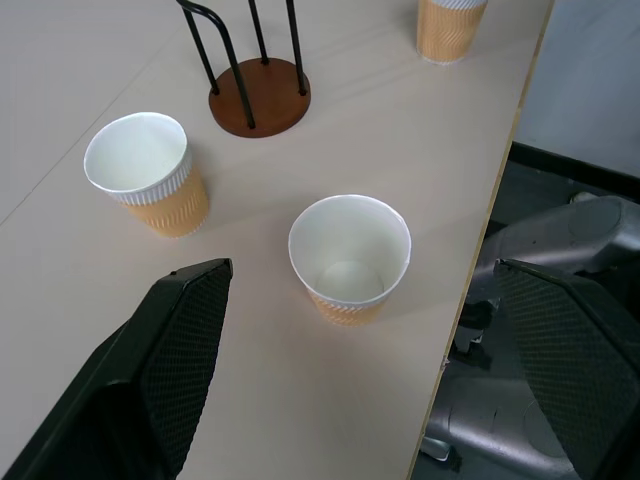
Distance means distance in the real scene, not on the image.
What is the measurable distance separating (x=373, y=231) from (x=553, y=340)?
192 mm

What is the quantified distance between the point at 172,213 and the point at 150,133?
65 mm

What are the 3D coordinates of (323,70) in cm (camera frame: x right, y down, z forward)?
(0.2, -18.5, 42.1)

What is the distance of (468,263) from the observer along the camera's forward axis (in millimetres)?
319

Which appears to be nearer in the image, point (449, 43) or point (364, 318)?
point (364, 318)

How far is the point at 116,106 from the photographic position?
42.6 centimetres

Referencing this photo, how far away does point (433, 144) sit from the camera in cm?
36.9

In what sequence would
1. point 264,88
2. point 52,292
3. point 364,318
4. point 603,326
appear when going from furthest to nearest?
point 264,88 → point 52,292 → point 364,318 → point 603,326

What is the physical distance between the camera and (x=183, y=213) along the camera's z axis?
308 millimetres

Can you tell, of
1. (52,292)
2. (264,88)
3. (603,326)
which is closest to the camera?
(603,326)

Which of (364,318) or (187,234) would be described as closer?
(364,318)

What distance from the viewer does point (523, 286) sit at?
92 mm

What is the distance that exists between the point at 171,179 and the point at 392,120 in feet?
0.726

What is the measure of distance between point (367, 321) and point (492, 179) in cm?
17.5

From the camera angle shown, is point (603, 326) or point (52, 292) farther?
point (52, 292)

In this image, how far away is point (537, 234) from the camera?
50.9 centimetres

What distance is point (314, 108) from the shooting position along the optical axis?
0.399m

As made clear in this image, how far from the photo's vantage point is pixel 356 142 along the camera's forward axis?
37.6 cm

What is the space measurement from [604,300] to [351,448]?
0.241m

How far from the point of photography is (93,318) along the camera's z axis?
1.061 ft

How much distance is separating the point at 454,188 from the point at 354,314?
0.549 feet

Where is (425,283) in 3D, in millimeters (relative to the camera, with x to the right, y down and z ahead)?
(83, 33, 315)

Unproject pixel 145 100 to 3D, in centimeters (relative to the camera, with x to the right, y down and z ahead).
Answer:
(-19.3, -15.5, 42.5)
